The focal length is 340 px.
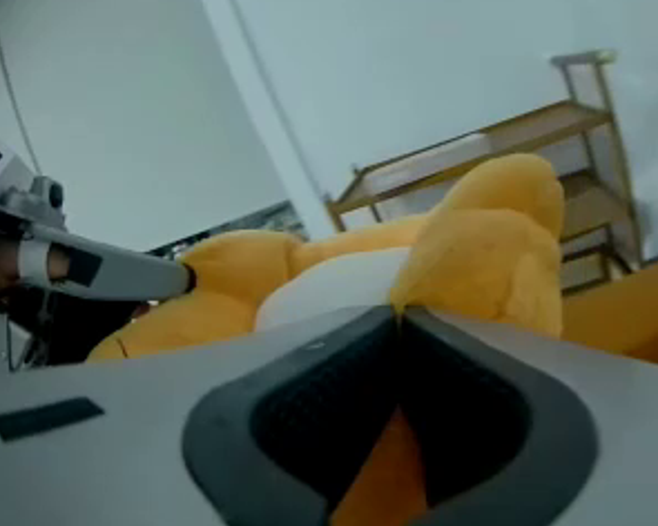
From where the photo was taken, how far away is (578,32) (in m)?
0.59

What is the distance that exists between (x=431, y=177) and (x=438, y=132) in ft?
1.03

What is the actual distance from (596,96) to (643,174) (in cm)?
26.0

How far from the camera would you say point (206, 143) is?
4.611 feet

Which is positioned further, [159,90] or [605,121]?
[159,90]

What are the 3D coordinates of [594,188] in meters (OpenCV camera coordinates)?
(0.699, -0.151, 0.714)

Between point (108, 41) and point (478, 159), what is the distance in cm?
177.0

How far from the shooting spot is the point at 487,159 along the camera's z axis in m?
0.62

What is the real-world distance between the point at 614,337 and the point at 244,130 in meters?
1.35

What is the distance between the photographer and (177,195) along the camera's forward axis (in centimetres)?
162.3

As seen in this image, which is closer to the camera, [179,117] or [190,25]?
[190,25]

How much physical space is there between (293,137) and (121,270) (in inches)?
37.78

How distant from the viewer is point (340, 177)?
1.09 meters

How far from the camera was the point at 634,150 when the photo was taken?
0.61 m

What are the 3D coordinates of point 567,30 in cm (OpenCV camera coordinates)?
(64.0, -59.1, 60.4)

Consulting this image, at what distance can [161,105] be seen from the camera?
1385 millimetres

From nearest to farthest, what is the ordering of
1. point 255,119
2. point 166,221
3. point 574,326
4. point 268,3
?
1. point 574,326
2. point 268,3
3. point 255,119
4. point 166,221

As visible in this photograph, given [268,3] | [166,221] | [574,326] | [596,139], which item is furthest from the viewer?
[166,221]

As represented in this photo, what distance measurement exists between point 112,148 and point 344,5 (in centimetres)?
147.8

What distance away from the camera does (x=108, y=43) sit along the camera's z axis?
1.32m

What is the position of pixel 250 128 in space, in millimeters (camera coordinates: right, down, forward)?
(-331, -519, 1291)

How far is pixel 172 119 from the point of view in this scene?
140.0 centimetres

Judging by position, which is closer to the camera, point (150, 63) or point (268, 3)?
point (268, 3)
